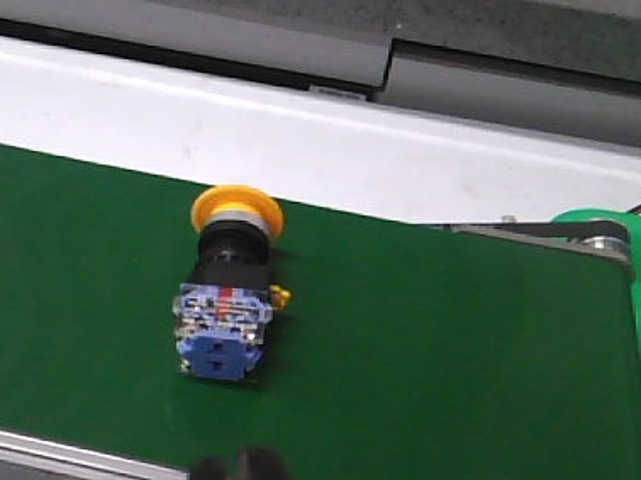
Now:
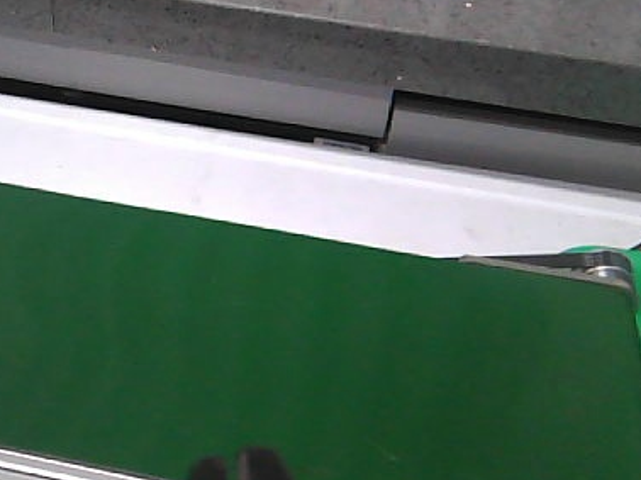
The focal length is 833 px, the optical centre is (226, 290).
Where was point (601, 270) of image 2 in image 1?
[597, 241]
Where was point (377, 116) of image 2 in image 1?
[375, 64]
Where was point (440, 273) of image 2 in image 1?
[436, 244]
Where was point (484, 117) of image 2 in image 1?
[485, 68]
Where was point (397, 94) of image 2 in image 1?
[396, 42]
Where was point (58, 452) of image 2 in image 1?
[44, 431]
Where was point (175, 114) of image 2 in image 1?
[166, 58]
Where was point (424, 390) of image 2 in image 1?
[415, 368]
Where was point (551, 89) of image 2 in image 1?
[557, 41]
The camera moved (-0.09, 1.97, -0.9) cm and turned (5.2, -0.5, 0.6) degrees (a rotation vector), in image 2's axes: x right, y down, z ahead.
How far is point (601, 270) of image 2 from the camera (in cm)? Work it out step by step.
Match in image 1: (597, 241)
Lens distortion: small
Corrected for the turn = (597, 241) rotated by (-5.2, 0.5, -0.6) degrees = (605, 313)
Parallax in y = 313 - 270 = 43 px
Pixels from centre = 313 - 290 = 23 px
Depth = (focal length × move down - pixels from centre × move ahead) / parallax = (833 × 1.97 - 23 × (-0.9)) / 43 = (1641.01 - (-20.7)) / 43 = 1661.71 / 43 = 38.6 cm
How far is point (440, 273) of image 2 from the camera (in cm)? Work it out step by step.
Match in image 1: (436, 244)
Lens distortion: small
Corrected for the turn = (436, 244) rotated by (-5.2, 0.5, -0.6) degrees = (443, 317)
Parallax in y = 317 - 273 = 44 px
Pixels from centre = 317 - 290 = 27 px
Depth = (focal length × move down - pixels from centre × move ahead) / parallax = (833 × 1.97 - 27 × (-0.9)) / 44 = (1641.01 - (-24.3)) / 44 = 1665.31 / 44 = 37.8 cm
